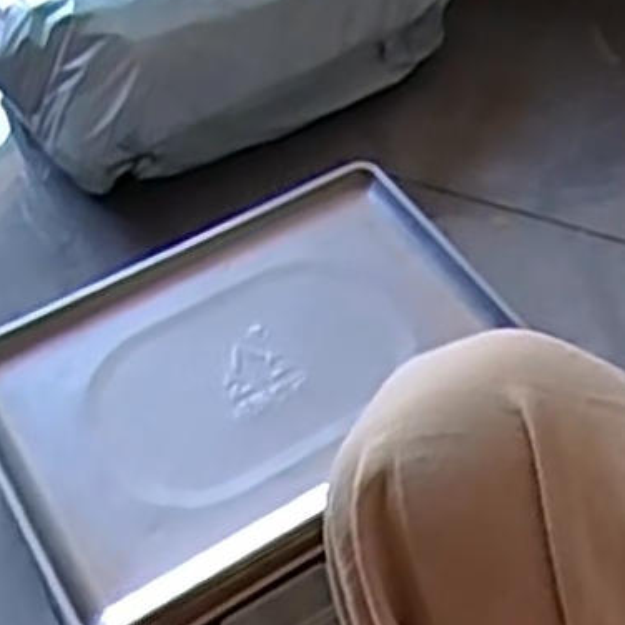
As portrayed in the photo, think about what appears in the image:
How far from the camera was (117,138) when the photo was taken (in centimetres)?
96.3

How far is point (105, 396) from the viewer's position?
810mm

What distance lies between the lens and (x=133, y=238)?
1.053 m

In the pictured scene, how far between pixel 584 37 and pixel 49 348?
570mm

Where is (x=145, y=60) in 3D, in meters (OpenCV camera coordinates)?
(-0.128, -0.195, 0.947)

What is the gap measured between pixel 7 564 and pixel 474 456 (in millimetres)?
540

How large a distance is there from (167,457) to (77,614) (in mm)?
112

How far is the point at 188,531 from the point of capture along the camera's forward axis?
73.2cm

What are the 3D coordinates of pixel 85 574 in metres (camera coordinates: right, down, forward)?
(-0.128, 0.149, 0.724)

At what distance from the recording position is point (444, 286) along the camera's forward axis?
808 millimetres

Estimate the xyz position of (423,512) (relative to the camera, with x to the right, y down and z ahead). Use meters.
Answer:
(0.035, 0.062, 0.382)

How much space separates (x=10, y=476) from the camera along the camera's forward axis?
0.779 m

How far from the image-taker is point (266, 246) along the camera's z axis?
86.0 centimetres

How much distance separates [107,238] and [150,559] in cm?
39.5

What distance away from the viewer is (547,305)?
929 mm

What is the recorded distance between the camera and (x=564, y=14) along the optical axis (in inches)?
43.75

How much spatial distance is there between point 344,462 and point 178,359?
421 millimetres

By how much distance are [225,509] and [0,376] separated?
184 mm
